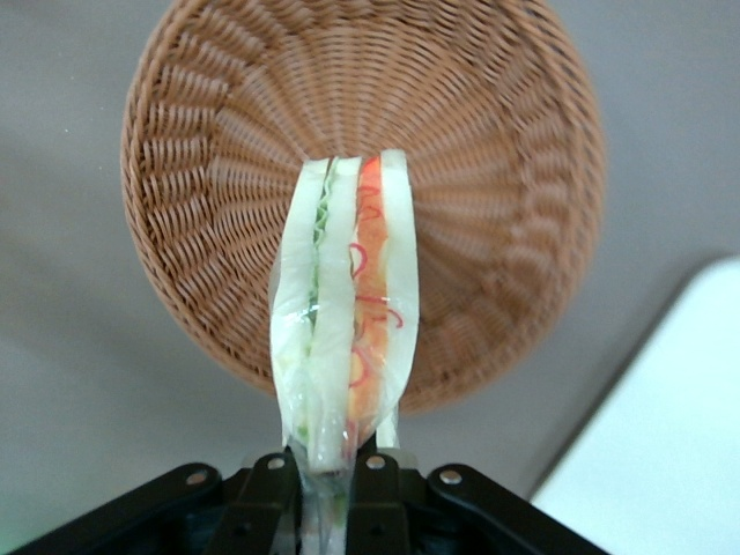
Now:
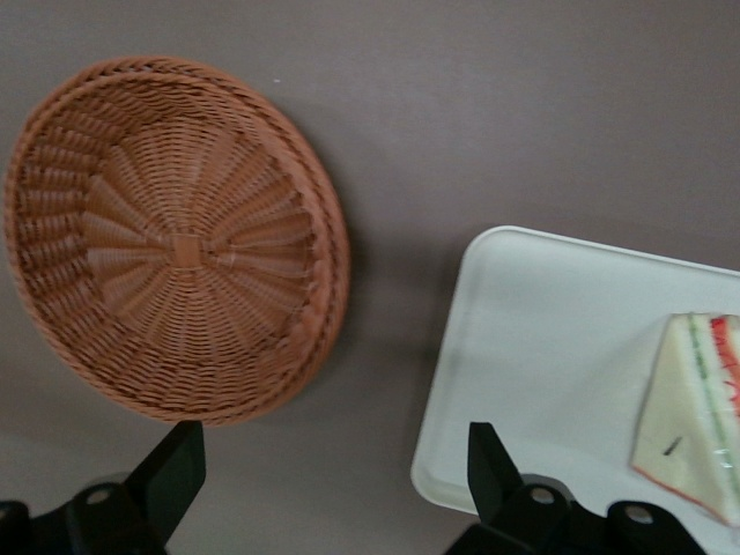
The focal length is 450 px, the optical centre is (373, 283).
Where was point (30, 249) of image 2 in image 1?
[153, 142]
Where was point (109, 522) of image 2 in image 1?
on the gripper
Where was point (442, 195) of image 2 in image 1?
[686, 206]
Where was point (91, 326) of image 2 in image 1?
[197, 256]
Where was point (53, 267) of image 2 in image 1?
[170, 172]
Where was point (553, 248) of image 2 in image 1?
out of view
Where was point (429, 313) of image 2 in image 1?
[615, 338]
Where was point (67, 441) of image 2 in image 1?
[112, 379]
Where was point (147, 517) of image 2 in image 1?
on the gripper
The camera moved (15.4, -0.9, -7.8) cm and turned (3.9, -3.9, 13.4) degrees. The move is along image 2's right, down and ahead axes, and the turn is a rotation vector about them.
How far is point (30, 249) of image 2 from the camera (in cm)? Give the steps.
Match in image 1: (153, 142)
Lens distortion: small
Without the rotation = (153, 142) rotated by (-3.9, 3.9, -13.4) degrees = (171, 227)
Shift in x = 171 - 30 = 141 px
Pixels from centre = 171 - 373 = -202 px
Depth = (focal length * move right - pixels from centre * move ahead) / shift = (450 * 15.4 - (-202) * (-7.8)) / 141 = (6930 - 1575.6) / 141 = 5354.4 / 141 = 38.0 cm
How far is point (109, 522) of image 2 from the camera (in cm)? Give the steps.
Match in image 1: it moves with the camera, so can't triangulate
Depth: about 9.4 cm
